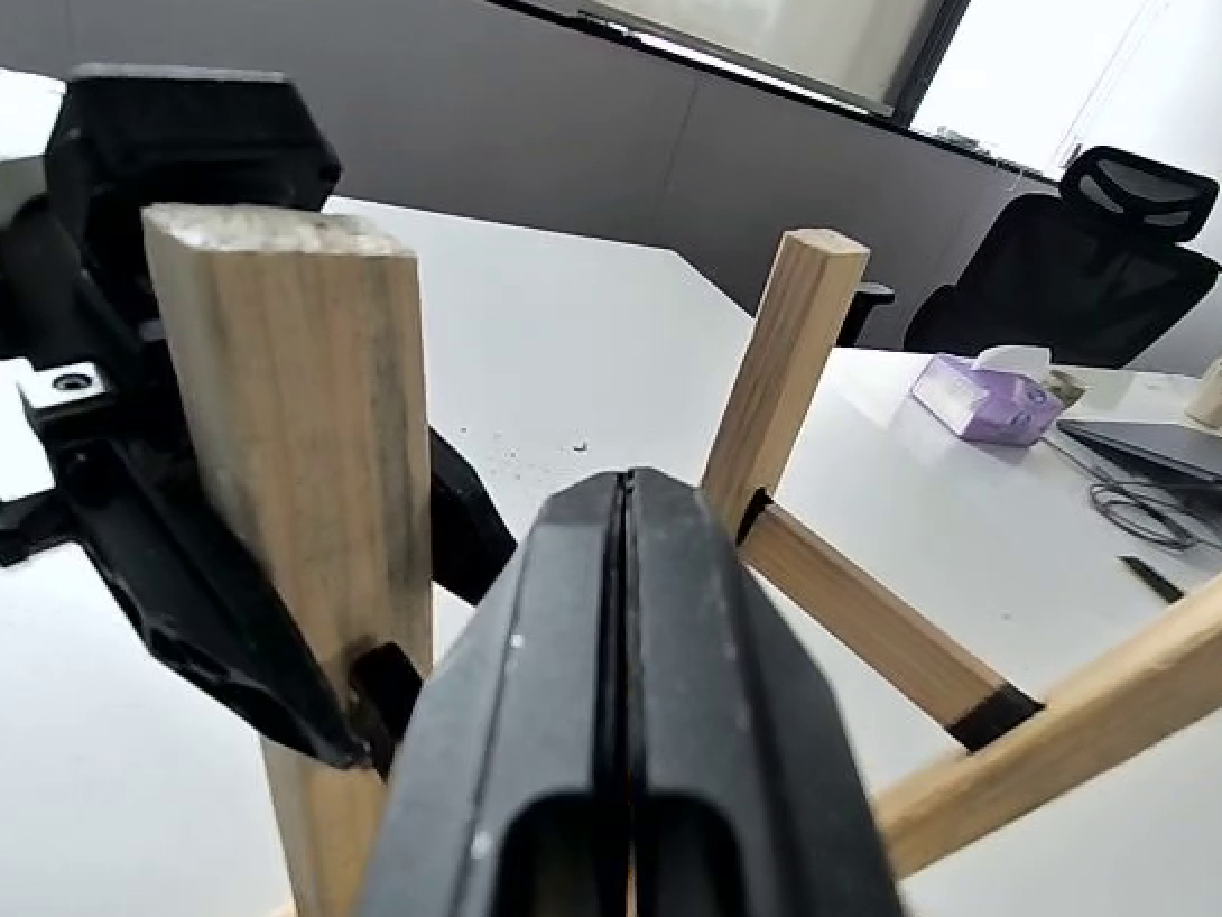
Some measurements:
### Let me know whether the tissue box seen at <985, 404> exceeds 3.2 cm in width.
Yes

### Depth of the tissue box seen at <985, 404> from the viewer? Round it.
73 cm

